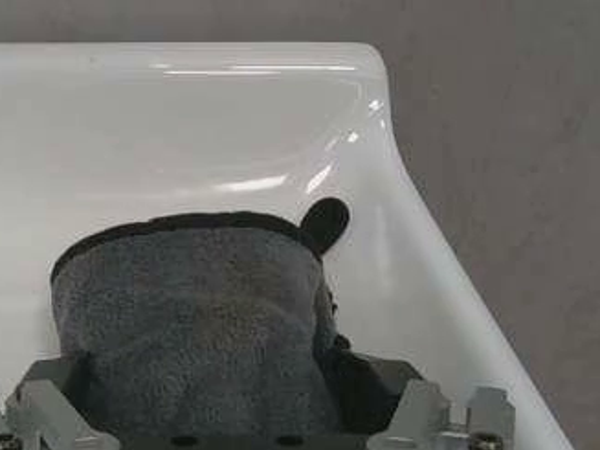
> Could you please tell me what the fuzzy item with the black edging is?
It looks like a grey towel or cleaning cloth with a black border.
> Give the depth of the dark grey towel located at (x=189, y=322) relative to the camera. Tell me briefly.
I'd say 19.4 cm.
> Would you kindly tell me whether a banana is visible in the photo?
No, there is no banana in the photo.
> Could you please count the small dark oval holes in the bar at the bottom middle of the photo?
There are two small dark oval holes in the bar.
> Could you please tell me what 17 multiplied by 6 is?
17 multiplied by 6 is 102.
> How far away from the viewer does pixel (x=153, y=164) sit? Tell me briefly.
29.3 cm or so.
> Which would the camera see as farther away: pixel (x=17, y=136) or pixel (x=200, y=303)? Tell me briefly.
The more distant is pixel (x=17, y=136).
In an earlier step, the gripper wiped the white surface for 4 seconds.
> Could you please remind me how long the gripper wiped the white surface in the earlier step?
It wiped the white surface for 4 seconds.
